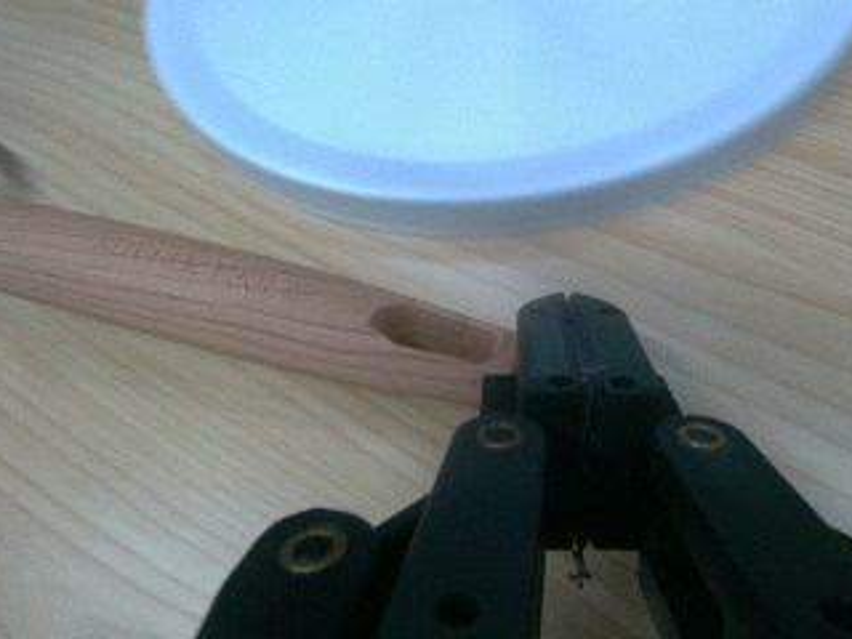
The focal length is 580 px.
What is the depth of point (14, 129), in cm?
16.7
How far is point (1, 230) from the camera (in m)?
0.119
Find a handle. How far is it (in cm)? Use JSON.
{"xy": [235, 302], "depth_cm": 11.2}
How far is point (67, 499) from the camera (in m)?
0.114
